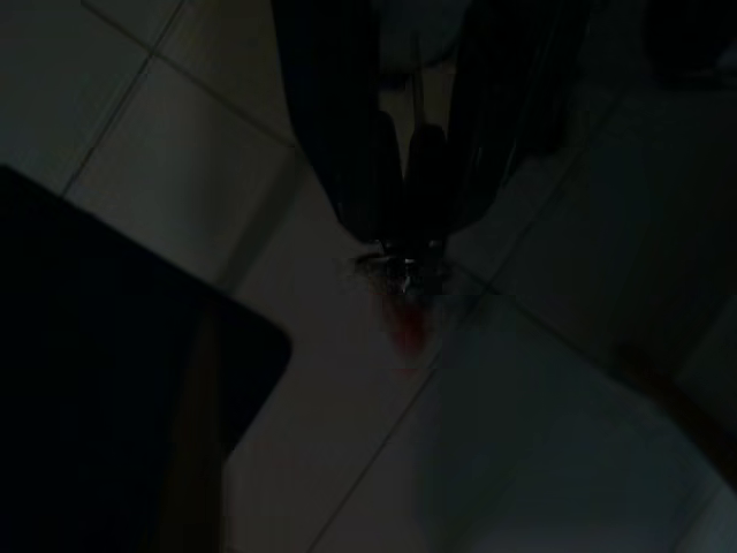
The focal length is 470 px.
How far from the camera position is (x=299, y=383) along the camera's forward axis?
71.1 cm

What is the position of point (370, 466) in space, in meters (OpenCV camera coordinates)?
(0.002, 0.308, 0.735)

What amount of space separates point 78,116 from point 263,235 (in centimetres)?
31.5

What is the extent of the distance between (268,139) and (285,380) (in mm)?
360

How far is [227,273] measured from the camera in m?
0.698

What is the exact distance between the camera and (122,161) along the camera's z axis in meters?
0.672

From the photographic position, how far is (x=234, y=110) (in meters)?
0.670

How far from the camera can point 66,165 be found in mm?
675

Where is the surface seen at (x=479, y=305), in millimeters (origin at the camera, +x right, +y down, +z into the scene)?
(171, 54, 721)

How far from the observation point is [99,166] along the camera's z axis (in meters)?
0.674

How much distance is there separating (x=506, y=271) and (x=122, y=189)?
0.589 metres

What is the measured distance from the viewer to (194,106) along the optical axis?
664mm

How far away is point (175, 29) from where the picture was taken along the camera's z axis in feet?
2.180

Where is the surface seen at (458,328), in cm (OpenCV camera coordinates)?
(13.9, 9.0, 72.4)

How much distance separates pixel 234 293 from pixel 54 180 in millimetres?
305

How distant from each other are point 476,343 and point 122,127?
0.613 meters

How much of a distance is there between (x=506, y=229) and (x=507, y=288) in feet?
0.303

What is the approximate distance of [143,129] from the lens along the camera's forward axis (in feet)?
2.195
